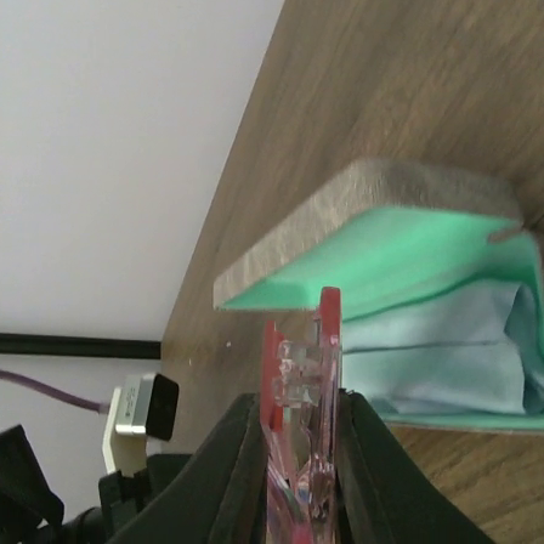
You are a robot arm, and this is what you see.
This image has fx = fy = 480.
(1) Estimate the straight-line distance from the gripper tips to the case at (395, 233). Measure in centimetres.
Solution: 8.4 centimeters
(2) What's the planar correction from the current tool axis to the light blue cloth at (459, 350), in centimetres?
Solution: right 6.6 centimeters / down 4.7 centimeters
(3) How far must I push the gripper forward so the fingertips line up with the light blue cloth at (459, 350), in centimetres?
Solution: 8.8 centimeters
